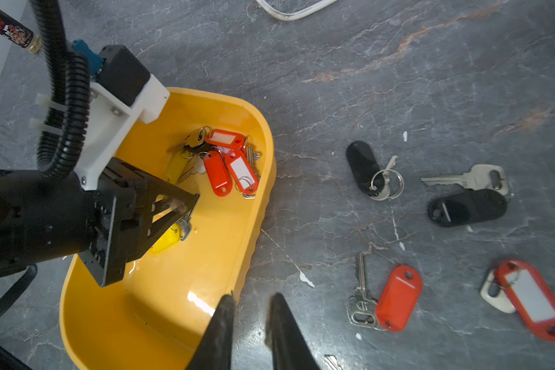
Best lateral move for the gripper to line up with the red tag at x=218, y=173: left.
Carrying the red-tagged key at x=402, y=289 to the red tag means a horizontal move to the left in the frame.
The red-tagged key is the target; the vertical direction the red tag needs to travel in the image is down.
